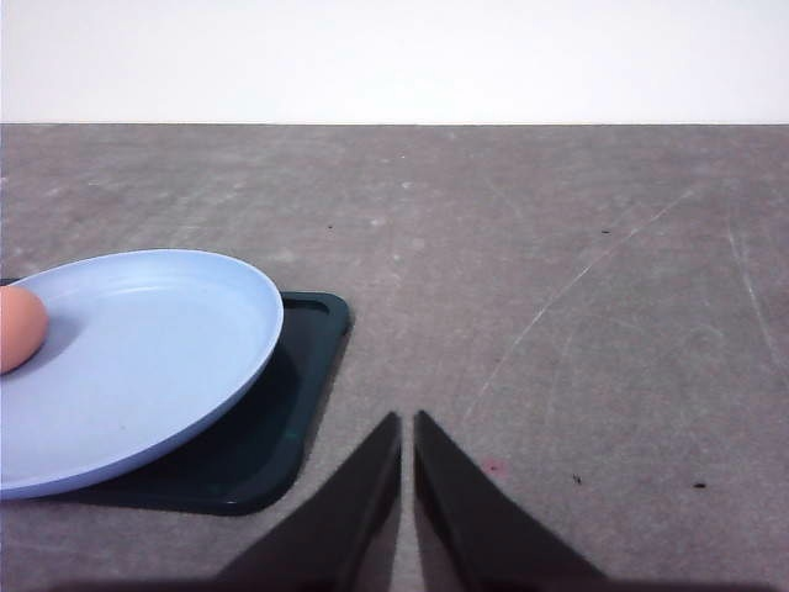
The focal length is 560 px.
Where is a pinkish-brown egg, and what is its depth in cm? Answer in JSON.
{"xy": [22, 313], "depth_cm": 31.1}
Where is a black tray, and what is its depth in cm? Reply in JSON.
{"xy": [242, 463], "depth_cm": 26.1}
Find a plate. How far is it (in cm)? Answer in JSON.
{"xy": [160, 336], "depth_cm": 33.9}
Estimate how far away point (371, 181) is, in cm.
55.7
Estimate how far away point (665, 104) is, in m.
0.664
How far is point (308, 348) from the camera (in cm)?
33.1
